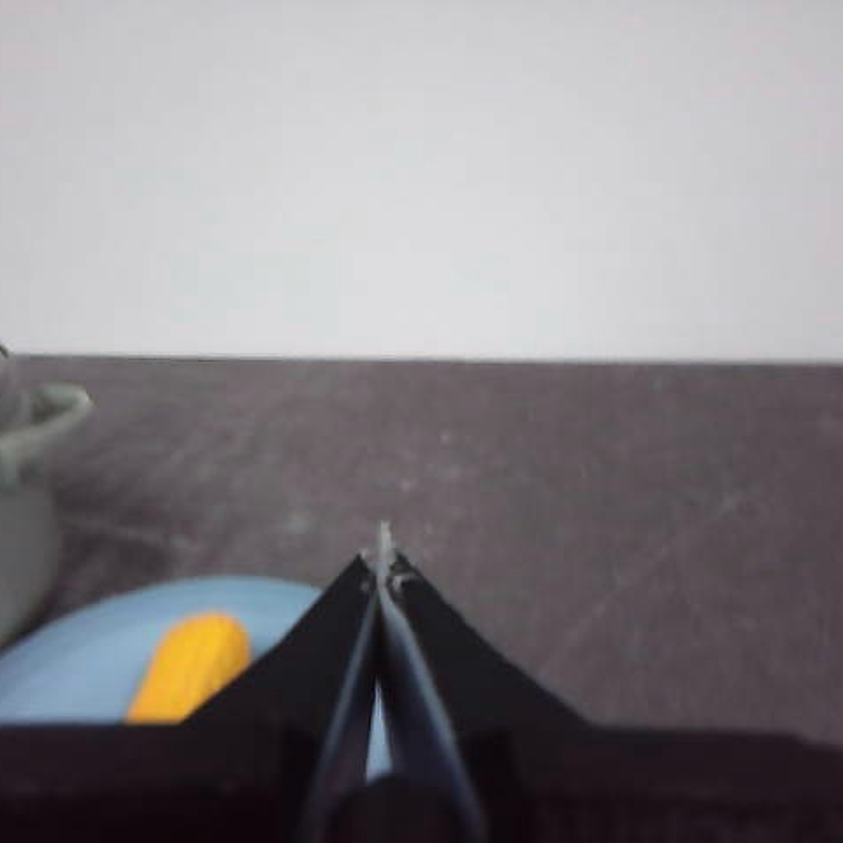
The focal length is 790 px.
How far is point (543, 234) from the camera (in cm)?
74.1
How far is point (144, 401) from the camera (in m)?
0.742
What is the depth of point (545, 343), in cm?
78.4
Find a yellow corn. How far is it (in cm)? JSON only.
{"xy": [201, 654], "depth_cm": 34.3}
